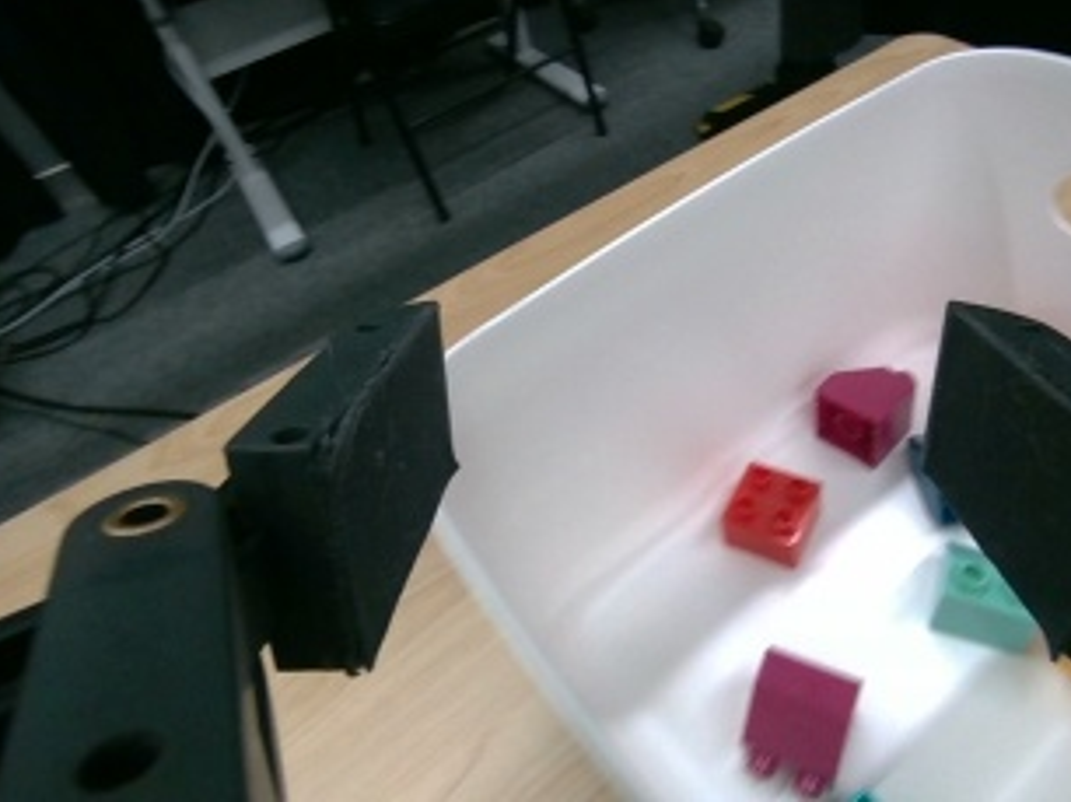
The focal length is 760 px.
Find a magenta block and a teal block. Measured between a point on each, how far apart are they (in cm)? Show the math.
Magenta block: at (866, 393), depth ≈ 31.5 cm
Teal block: at (978, 614), depth ≈ 26.1 cm
Offset in the image plane ≈ 7.9 cm
Depth offset = 31.5 − 26.1 = 5.4 cm
Straight-line distance = √(offset in the image plane² + depth offset²) = √(7.9² + 5.4²) = 9.6 cm
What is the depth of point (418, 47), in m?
2.13
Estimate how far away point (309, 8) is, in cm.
167.2
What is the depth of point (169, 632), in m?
0.06
